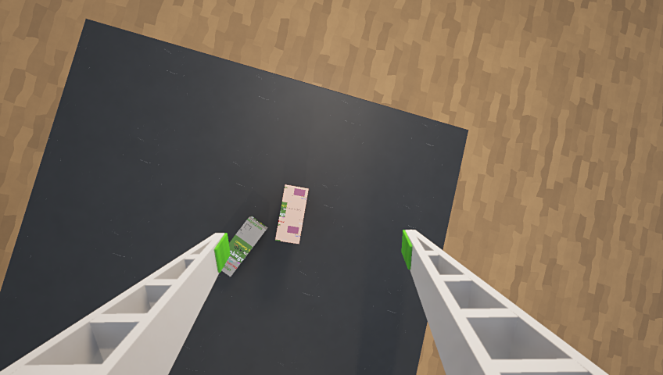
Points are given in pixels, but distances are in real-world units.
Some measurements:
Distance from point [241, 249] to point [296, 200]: 0.170 m
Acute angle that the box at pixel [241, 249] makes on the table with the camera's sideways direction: 53 degrees
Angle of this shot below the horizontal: 82 degrees
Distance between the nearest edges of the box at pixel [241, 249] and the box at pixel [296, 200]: 0.023 m
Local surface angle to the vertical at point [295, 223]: 90 degrees
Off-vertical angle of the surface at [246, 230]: 90 degrees
